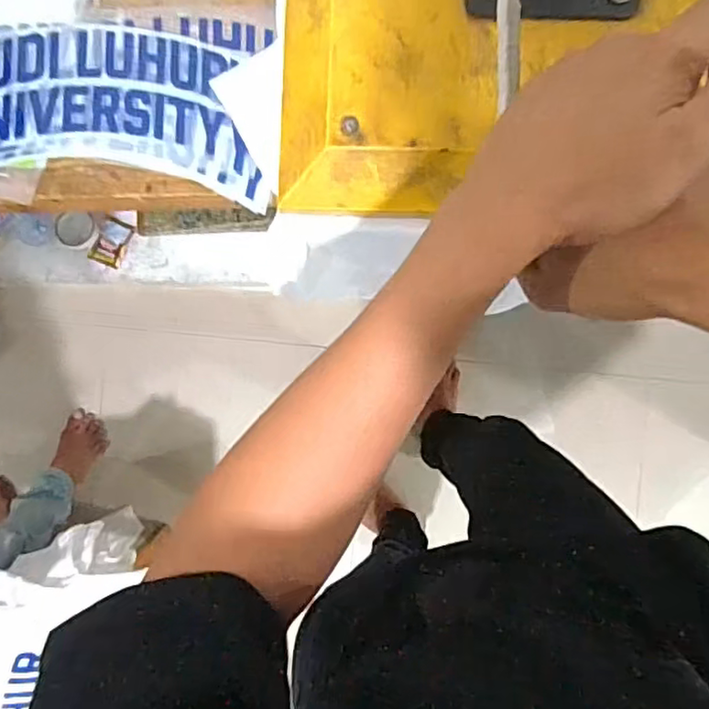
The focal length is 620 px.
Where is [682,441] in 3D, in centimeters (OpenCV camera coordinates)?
(71.4, 19.1, 143.3)

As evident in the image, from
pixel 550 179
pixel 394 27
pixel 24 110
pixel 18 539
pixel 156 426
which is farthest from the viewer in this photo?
pixel 156 426

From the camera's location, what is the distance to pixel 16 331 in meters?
1.351

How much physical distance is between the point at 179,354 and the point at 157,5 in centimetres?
85.2

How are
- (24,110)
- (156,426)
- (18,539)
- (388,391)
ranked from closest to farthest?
(388,391) < (24,110) < (18,539) < (156,426)

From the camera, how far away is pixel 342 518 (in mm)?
325

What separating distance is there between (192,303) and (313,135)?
0.975 metres

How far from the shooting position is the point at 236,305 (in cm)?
137.5

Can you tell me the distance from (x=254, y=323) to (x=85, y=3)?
2.628 feet

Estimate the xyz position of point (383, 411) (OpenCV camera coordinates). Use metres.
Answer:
(0.013, 0.028, 0.307)

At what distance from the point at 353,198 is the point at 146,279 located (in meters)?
0.993

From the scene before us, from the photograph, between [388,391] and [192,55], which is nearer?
[388,391]

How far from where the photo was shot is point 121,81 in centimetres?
64.0

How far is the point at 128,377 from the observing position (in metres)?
1.389

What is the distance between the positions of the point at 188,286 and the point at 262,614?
1.133m

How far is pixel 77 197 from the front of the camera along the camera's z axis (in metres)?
0.650

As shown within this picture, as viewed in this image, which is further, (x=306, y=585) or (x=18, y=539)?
(x=18, y=539)

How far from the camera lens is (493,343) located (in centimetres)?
141.2

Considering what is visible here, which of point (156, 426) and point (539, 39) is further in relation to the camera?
point (156, 426)

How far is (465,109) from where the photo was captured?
45.9 cm

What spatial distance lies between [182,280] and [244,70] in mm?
781

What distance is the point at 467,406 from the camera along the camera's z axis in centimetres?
141.5

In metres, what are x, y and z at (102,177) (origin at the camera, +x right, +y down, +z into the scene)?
(-0.268, -0.187, 0.643)
